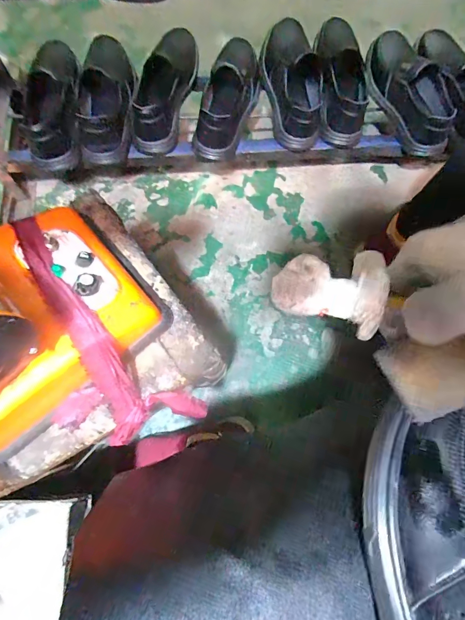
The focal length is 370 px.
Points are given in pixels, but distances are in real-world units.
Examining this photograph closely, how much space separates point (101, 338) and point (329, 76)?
2.235 ft

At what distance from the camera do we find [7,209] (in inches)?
31.74

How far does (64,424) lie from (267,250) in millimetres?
538

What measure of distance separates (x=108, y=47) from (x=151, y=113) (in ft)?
0.70

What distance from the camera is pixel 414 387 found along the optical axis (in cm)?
18.3

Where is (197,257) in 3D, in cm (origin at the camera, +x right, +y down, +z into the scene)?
(-7.5, -11.1, 78.8)

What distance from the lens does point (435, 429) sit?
0.22m

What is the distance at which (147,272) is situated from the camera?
1.511ft

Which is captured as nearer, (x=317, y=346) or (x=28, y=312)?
(x=28, y=312)

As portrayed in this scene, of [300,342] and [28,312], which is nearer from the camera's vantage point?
[28,312]

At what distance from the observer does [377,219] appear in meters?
0.83

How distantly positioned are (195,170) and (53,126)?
318mm

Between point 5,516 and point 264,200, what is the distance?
2.377ft

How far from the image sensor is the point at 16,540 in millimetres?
393

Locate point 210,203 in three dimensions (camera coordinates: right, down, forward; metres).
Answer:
(-0.050, -0.244, 0.839)

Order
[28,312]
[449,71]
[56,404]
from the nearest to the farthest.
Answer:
1. [28,312]
2. [56,404]
3. [449,71]

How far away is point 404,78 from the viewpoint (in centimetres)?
73.5

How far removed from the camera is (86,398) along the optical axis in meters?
0.40

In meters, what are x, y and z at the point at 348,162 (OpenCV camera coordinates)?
(0.274, -0.349, 0.872)

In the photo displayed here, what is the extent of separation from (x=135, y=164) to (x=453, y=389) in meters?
0.75

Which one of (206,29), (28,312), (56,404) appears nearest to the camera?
(28,312)

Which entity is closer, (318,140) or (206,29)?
(318,140)

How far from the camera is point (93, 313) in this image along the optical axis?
363mm
